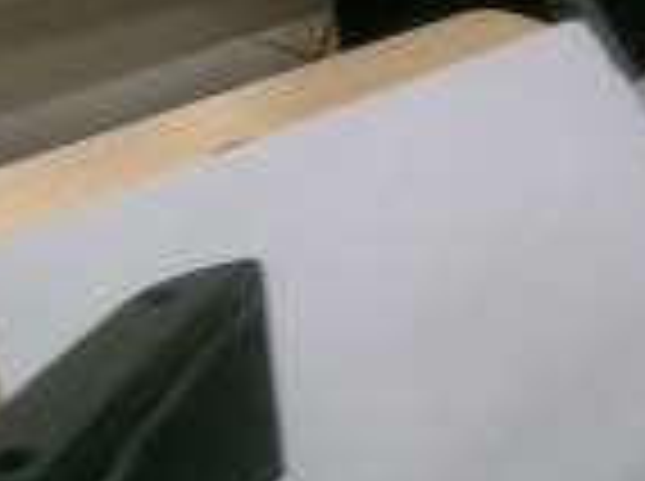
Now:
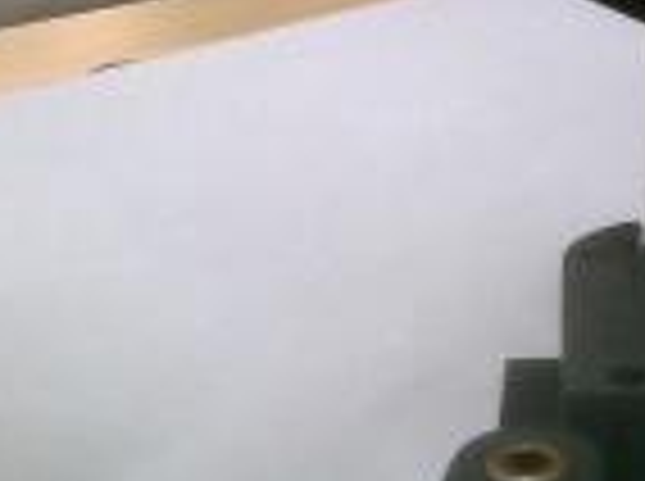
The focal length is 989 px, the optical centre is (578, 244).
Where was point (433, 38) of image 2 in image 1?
[523, 85]
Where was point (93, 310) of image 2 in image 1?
hidden
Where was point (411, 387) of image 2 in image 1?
[527, 419]
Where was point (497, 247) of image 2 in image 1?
[599, 278]
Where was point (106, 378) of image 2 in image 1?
hidden
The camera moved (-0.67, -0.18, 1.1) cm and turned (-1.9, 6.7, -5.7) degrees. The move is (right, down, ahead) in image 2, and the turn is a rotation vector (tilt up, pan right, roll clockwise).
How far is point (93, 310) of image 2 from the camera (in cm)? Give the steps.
Same point in image 1: hidden, so can't triangulate
Depth ≈ 29.4 cm
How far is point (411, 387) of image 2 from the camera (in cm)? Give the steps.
Same point in image 1: (527, 419)
Lens distortion: small
Without the rotation = (527, 419) rotated by (1.9, -6.7, 5.7) degrees = (395, 376)
Disparity in x = 395 - 411 = -16 px
Pixels from centre = 395 - 578 = -183 px
Depth = (focal length * move right - pixels from centre * move ahead) / disparity = (989 * (-0.67) - (-183) * 1.1) / (-16) = (-662.63 - (-201.3)) / (-16) = -461.33 / (-16) = 28.8 cm
